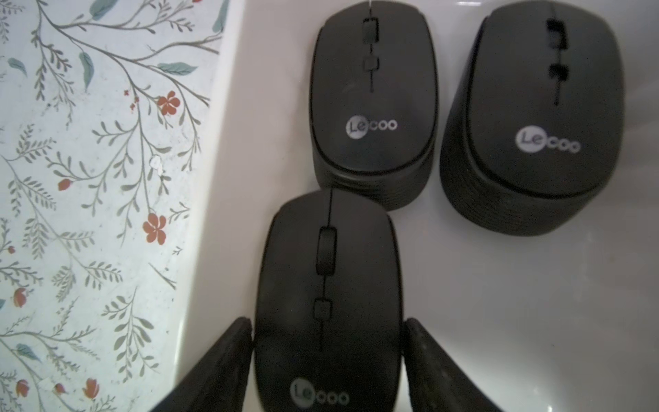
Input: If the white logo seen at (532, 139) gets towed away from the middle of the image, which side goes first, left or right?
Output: right
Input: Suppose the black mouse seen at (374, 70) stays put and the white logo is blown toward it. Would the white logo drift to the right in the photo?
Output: no
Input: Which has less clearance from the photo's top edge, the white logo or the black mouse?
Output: the black mouse
